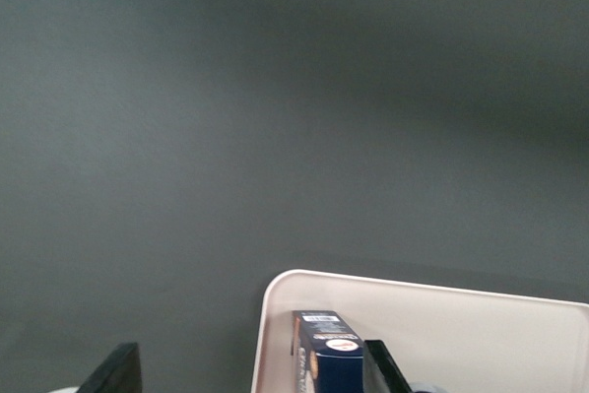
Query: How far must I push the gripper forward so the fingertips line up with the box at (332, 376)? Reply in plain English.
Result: The box at (332, 376) is 7 cm ahead.
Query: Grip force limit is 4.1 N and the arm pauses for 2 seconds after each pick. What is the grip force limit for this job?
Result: The grip force limit is 4.1 N.
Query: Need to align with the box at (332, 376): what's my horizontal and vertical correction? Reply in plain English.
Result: Approximately 5 cm right and 6 cm down.
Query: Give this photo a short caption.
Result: Pale tray holding a dark blue carton
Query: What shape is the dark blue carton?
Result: It is a rectangular box shape.
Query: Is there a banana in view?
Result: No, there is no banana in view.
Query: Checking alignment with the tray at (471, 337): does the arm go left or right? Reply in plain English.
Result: Hmm, right.
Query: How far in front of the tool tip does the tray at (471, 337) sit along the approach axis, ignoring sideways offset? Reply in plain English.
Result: Roughly 21 cm.
